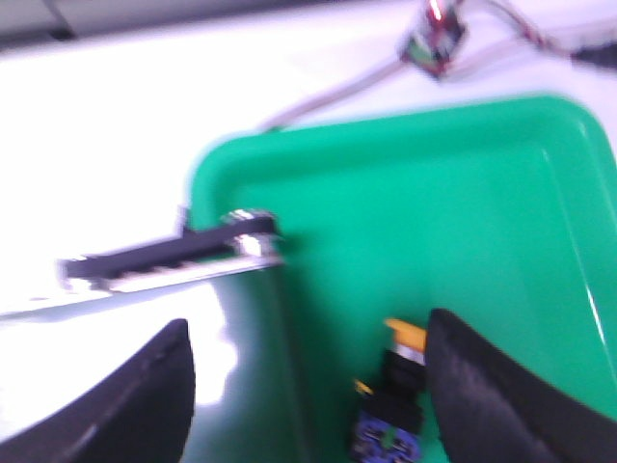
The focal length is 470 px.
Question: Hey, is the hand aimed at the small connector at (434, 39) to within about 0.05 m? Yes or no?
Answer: No.

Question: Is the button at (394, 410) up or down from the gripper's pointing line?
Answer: Down.

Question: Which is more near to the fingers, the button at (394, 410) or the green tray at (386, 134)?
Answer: The button.

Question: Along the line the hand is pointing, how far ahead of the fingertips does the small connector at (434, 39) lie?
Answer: 0.259 m.

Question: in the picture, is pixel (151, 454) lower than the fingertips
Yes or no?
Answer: Yes.

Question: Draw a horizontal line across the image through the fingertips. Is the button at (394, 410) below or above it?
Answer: Below.

